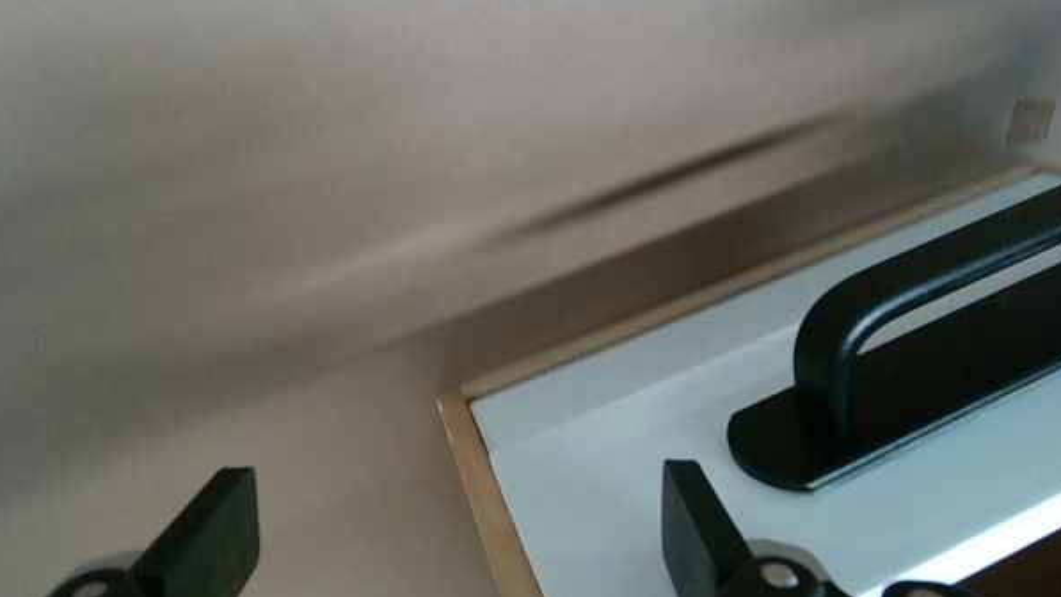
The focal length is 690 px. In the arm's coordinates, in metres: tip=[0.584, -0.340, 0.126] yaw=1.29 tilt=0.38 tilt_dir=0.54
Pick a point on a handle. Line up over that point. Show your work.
Handle: pixel (1001, 240)
Going straight down, the gripper lands at: (389, 264)
Error right in the image: about 0.182 m
Error up in the image: about 0.031 m
Image right, in the arm's axes = (cos(yaw), sin(yaw)) = (cos(1.29), sin(1.29)) = (0.277, 0.961)
Image up, in the arm's axes = (-sin(yaw), cos(yaw)) = (-0.961, 0.277)
Move = error right * image right + error up * image up = 0.182 * (0.277, 0.961) + 0.031 * (-0.961, 0.277) = (0.021, 0.183) m
Target = tip + move = (0.584, -0.340) + (0.021, 0.183) = (0.605, -0.157) m
Distance to move = sqrt(0.021^2 + 0.183^2) = 0.184 m
Lined up before the move (within 0.02 m)? 0.184 >= 0.02, so no
